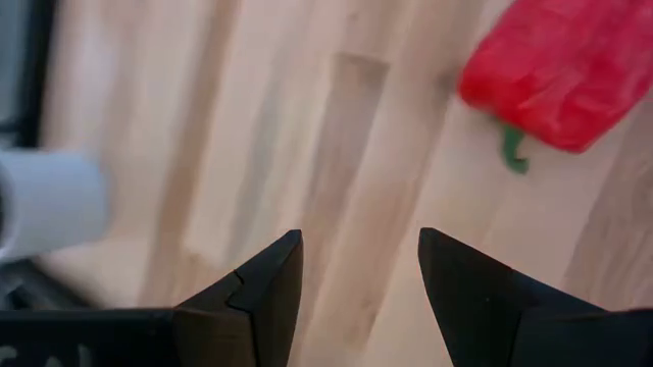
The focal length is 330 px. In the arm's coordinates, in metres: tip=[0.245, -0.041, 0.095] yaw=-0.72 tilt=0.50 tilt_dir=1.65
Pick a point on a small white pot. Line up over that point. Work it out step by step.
Small white pot: pixel (53, 184)
Spot straight below the gripper: (408, 215)
Offset right in the image ≈ -0.305 m
Offset up in the image ≈ 0.022 m
Image right, in the arm's axes = (cos(yaw), sin(yaw)) = (cos(-0.72), sin(-0.72)) = (0.752, -0.659)
Image up, in the arm's axes = (-sin(yaw), cos(yaw)) = (0.659, 0.752)
Move = offset right · image right + offset up · image up = -0.305 · (0.752, -0.659) + 0.022 · (0.659, 0.752) = (-0.215, 0.218) m
New position = tip + move = (0.245, -0.041) + (-0.215, 0.218) = (0.030, 0.177) m
Length of the move = √((-0.215)² + 0.218²) = 0.306 m
Lined up to begin with (within 0.02 m)? 0.306 ≥ 0.02, so no
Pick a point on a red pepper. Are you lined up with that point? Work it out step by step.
Red pepper: pixel (558, 70)
Spot straight below the gripper: (408, 215)
Offset right in the image ≈ 0.066 m
Offset up in the image ≈ 0.063 m
Image right, in the arm's axes = (cos(yaw), sin(yaw)) = (cos(-0.72), sin(-0.72)) = (0.752, -0.659)
Image up, in the arm's axes = (-sin(yaw), cos(yaw)) = (0.659, 0.752)
Move = offset right · image right + offset up · image up = 0.066 · (0.752, -0.659) + 0.063 · (0.659, 0.752) = (0.091, 0.004) m
New position = tip + move = (0.245, -0.041) + (0.091, 0.004) = (0.336, -0.037) m
Length of the move = √(0.091² + 0.004²) = 0.091 m
Lined up (within 0.02 m)? 0.091 ≥ 0.02, so no
